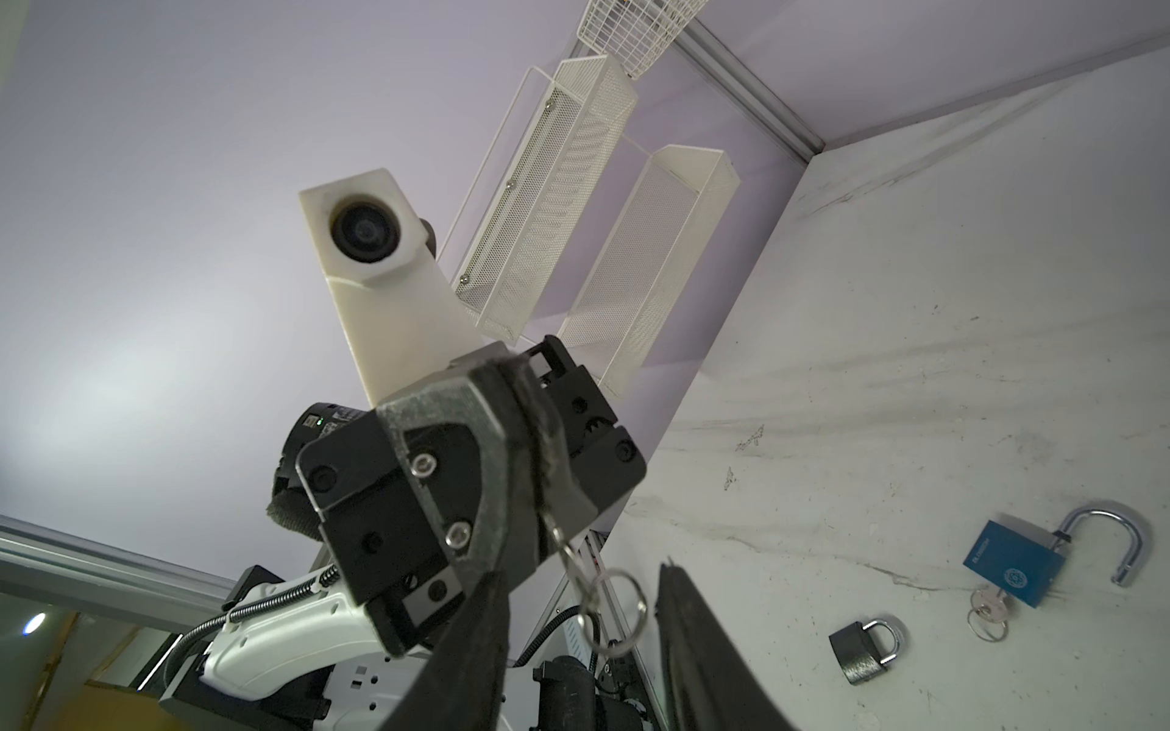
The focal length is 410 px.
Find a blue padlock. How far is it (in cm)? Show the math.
Location: (1009, 559)
Endpoints: (999, 587), (1027, 538)
Apparent span = sqrt((1027 - 999)^2 + (587 - 538)^2) = 56 px
Physical span: about 3.4 cm
Depth = focal length * physical span / apparent span = 410 * 3.4 / 56 = 24.9 cm
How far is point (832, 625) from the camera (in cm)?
34.7
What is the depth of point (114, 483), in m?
0.56
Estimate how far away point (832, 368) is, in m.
0.46
